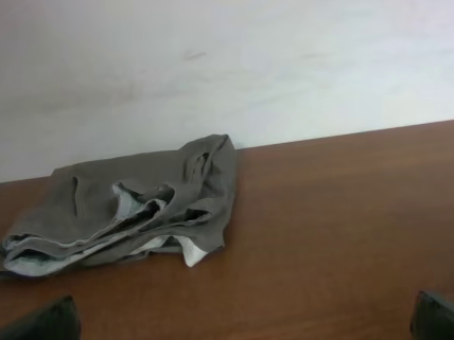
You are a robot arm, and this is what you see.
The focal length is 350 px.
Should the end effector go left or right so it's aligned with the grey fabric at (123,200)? left
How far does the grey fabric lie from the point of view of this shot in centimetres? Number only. 39.9
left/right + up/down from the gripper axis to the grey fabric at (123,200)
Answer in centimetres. left 14.5, then down 11.5
